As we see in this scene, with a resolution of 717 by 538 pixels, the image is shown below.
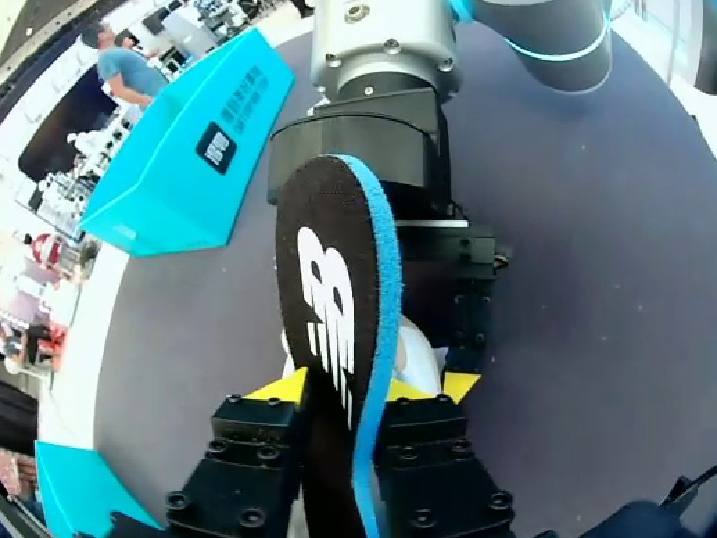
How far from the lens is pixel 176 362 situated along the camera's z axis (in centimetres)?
29.6

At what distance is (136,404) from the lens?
300mm

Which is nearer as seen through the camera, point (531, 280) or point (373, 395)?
point (373, 395)

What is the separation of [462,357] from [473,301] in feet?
0.097

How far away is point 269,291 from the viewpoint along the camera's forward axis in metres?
0.282

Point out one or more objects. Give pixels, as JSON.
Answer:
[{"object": "shoe", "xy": [413, 357]}, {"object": "black insole", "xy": [334, 320]}]

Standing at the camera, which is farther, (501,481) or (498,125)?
(498,125)

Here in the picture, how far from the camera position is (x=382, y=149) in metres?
0.090

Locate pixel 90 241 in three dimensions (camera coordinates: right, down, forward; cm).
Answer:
(-393.1, -35.5, 297.1)

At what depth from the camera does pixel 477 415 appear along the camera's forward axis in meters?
0.172

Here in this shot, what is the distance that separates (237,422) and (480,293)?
124mm

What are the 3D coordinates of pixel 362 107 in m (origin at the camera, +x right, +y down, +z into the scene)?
(0.003, -0.078, 0.126)

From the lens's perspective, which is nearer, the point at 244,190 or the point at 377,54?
the point at 377,54

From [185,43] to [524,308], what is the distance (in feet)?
25.016

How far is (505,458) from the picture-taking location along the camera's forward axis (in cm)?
15.1

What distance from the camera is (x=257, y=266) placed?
302 mm

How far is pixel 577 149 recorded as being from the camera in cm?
20.9

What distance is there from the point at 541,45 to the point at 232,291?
14.47 inches
